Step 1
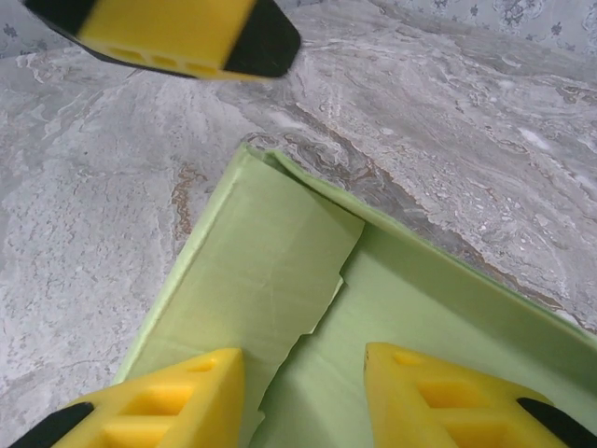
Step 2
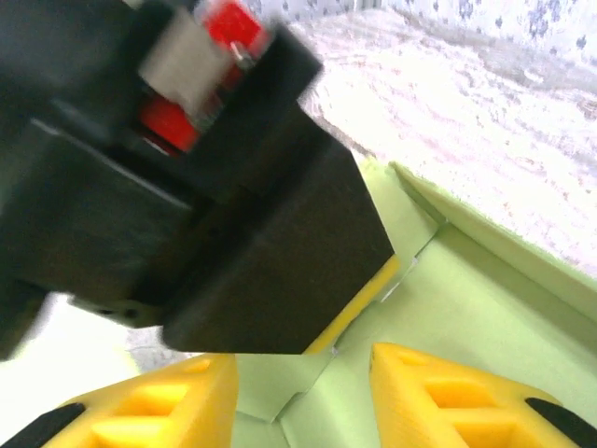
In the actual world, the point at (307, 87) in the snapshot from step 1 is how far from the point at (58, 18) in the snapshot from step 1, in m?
0.269m
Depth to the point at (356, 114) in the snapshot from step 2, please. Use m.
0.342m
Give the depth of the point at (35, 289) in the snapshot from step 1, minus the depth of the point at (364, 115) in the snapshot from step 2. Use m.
-0.172m
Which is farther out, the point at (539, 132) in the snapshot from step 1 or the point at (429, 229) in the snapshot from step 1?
The point at (539, 132) in the snapshot from step 1
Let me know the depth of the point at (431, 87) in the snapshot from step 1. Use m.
0.350m
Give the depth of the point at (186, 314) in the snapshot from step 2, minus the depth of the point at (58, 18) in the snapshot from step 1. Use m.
-0.022m
